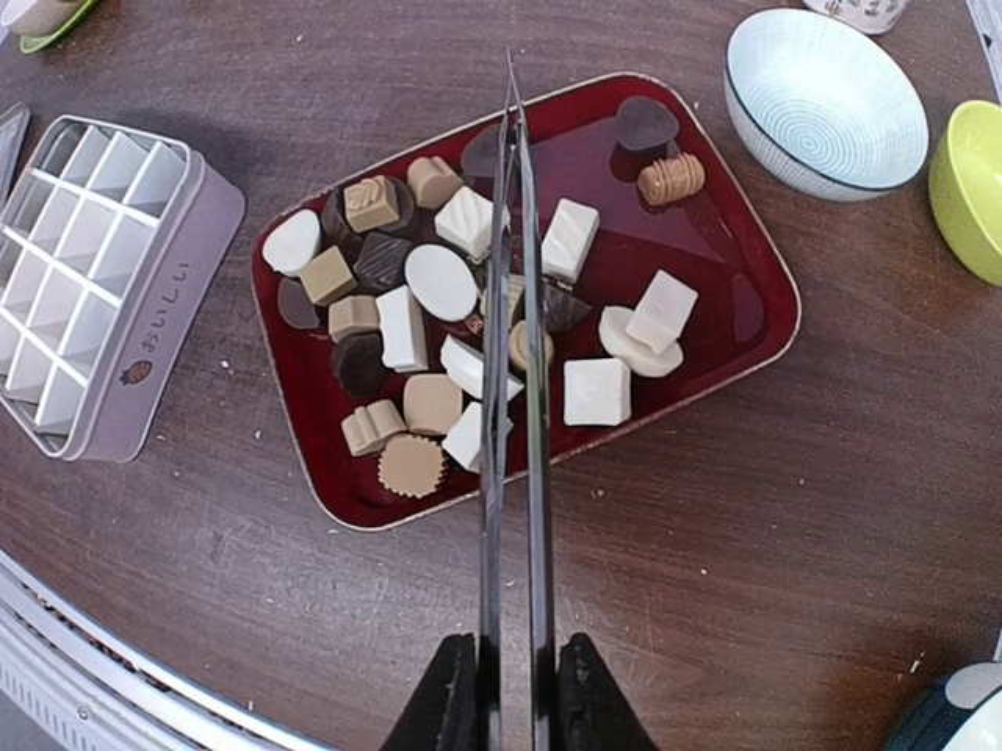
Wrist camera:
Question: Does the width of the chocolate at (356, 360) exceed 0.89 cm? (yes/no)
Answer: yes

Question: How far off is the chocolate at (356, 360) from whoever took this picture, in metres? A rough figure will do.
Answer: 0.23 m

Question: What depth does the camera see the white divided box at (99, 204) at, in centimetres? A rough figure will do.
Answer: 24 cm

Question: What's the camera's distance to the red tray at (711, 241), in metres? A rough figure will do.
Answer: 0.24 m

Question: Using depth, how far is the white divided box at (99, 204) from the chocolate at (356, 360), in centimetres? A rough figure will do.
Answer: 20 cm

